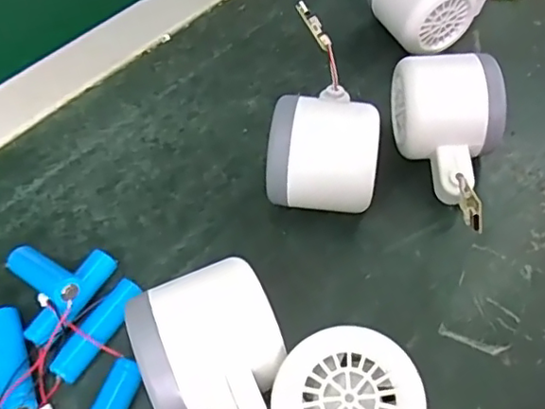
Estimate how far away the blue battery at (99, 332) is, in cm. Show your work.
Endpoints: (134, 283), (58, 377)
True span ≈ 5.7 cm
Span in the image = sqrt((134 - 58)^2 + (377 - 283)^2) = 121 px
Focal length ≈ 580 px
Distance = focal length * true span / span in the image = 580 * 5.7 / 121 = 27.3 cm
